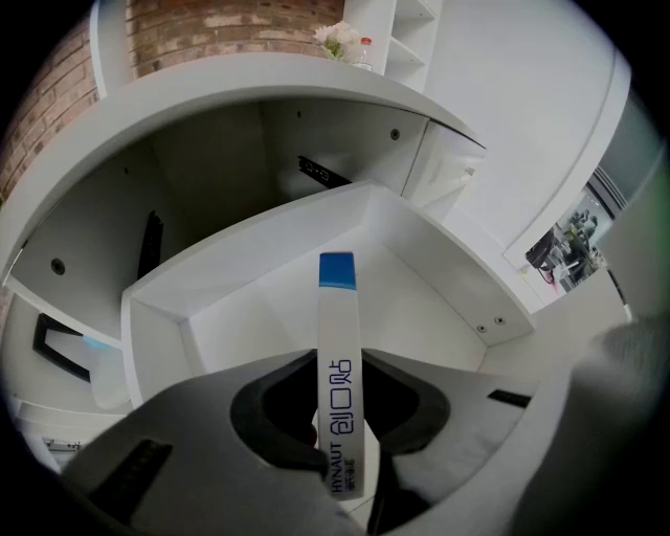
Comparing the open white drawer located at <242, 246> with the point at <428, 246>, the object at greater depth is the point at <428, 246>.
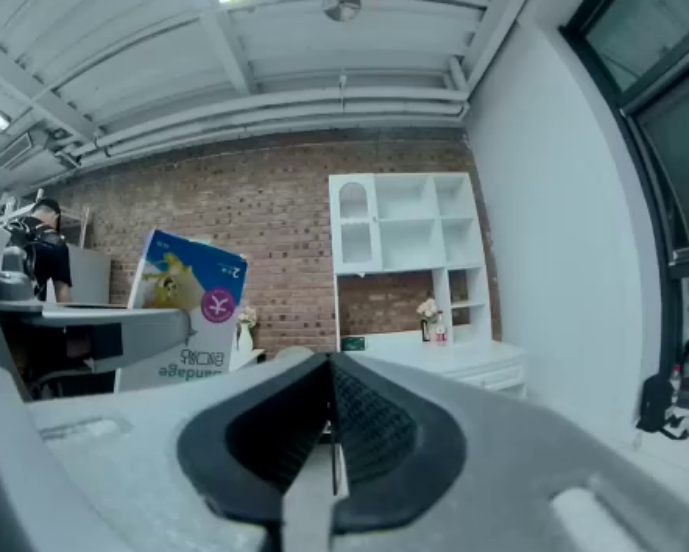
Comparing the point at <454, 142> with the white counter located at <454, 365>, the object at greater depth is the point at <454, 142>.
